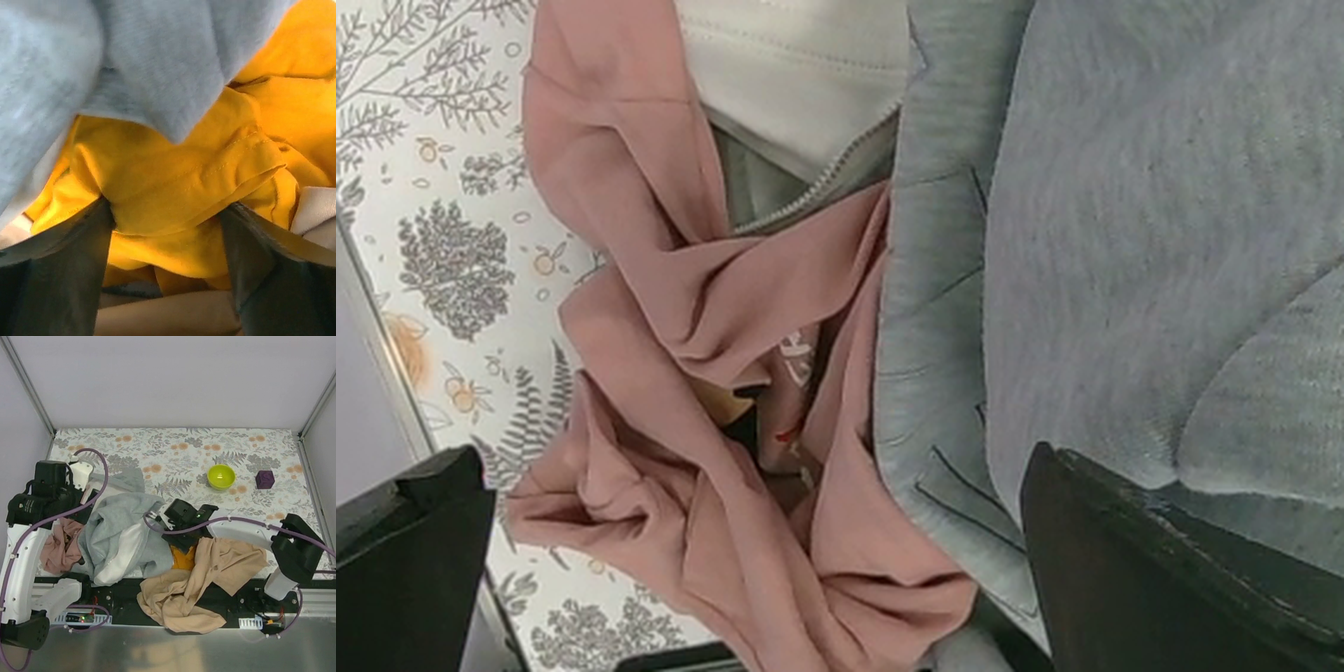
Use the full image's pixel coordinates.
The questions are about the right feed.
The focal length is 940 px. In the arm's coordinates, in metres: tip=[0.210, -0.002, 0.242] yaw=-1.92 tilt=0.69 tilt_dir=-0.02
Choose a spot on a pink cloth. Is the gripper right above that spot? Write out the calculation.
Pink cloth: pixel (694, 350)
Where the gripper would land: (874, 323)
Offset right in the image: about -0.062 m
Offset up in the image: about -0.016 m
Image right, in the arm's axes = (cos(yaw), sin(yaw)) = (cos(-1.92), sin(-1.92)) = (-0.342, -0.940)
Image up, in the arm's axes = (-sin(yaw), cos(yaw)) = (0.940, -0.342)
Move = offset right * image right + offset up * image up = -0.062 * (-0.342, -0.940) + (-0.016) * (0.940, -0.342) = (0.006, 0.064) m
Target = tip + move = (0.210, -0.002) + (0.006, 0.064) = (0.216, 0.062) m
Distance to move = sqrt(0.006^2 + 0.064^2) = 0.064 m
Lined up (within 0.02 m)? 0.064 >= 0.02, so no
